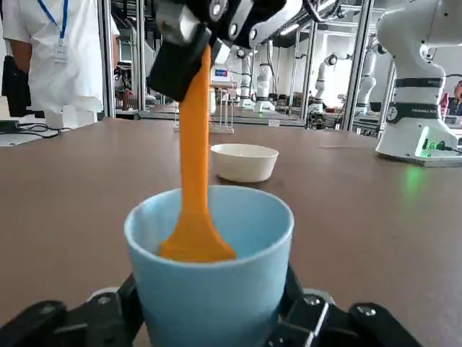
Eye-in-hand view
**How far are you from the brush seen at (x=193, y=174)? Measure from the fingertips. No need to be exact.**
6 centimetres

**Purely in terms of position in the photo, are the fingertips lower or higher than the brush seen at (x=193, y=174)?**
lower

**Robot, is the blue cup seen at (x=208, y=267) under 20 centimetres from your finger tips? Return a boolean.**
true

